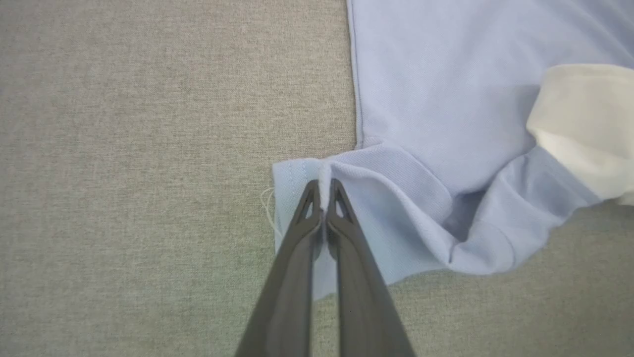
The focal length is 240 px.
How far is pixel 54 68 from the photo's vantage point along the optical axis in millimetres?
147

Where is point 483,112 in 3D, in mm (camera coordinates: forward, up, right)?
(163, 39, 115)

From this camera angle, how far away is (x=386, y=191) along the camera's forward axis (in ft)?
0.426

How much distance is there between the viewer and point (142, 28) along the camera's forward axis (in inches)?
6.19

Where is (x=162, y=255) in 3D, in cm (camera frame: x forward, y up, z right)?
(12.9, -4.7, -8.4)

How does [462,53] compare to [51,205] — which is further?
[462,53]

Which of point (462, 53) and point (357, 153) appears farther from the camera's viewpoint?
point (462, 53)

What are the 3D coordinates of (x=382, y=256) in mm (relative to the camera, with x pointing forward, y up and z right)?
(133, -48, 37)

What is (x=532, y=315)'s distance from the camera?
14.6cm

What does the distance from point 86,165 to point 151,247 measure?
6.2cm

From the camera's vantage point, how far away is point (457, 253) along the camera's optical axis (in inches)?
4.69

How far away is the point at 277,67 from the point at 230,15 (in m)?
0.053

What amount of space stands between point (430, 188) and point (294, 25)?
14.1 cm

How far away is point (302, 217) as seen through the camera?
0.083 metres

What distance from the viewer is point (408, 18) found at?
17.7 centimetres

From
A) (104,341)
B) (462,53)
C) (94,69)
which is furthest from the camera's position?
(462,53)

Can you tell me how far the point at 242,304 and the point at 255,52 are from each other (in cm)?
15.4

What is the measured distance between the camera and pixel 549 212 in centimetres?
13.3

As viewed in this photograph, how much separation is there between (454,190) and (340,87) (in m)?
0.097

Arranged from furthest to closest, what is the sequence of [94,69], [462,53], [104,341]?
[462,53], [94,69], [104,341]

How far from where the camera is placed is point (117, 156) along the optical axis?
0.447 feet

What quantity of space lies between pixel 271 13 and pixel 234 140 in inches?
3.79
